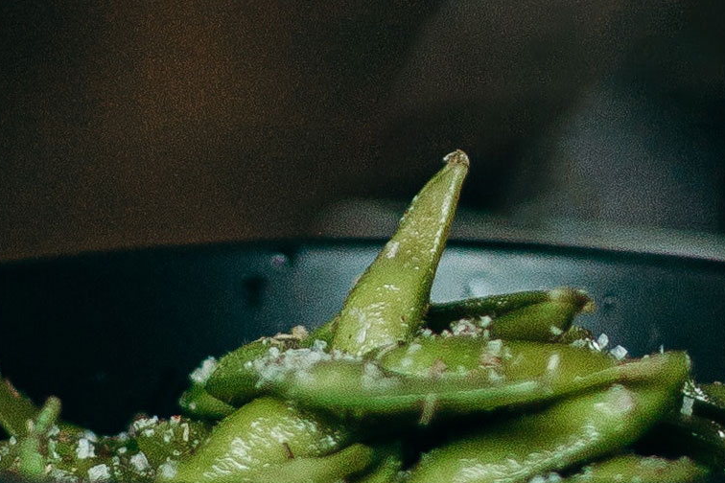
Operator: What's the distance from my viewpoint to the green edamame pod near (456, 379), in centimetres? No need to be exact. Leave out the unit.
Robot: 30
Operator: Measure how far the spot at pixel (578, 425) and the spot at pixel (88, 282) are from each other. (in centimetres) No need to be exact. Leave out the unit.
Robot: 11
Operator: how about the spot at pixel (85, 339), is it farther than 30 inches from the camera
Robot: no
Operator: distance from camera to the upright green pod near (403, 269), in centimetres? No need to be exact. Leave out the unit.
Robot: 34
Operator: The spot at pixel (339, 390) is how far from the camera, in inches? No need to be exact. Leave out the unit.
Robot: 12
